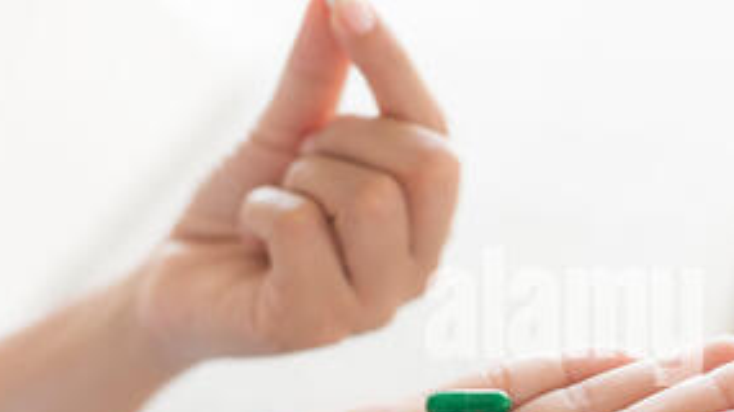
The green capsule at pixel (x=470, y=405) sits fifty centimetres from the camera.
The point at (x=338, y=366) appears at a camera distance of sixty-four centimetres.
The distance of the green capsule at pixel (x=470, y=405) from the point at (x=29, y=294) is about twenty centimetres.
